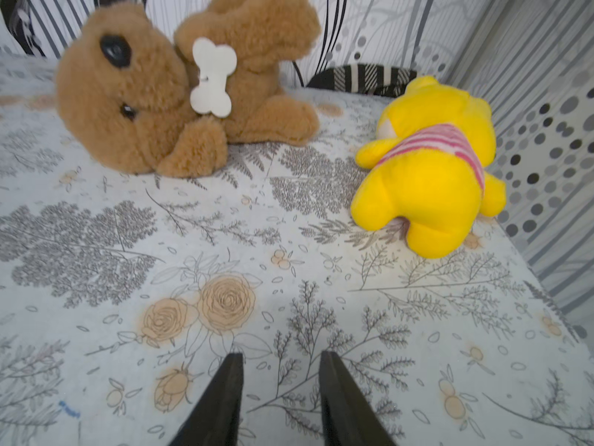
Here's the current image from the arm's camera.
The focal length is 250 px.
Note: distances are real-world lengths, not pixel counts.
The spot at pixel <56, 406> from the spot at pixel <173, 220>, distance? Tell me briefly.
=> It comes to 125 mm.
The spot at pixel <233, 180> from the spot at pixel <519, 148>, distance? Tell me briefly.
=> It comes to 357 mm.
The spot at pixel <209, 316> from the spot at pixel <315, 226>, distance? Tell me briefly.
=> It comes to 114 mm.
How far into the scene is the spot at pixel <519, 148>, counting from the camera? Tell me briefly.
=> Depth: 333 mm.
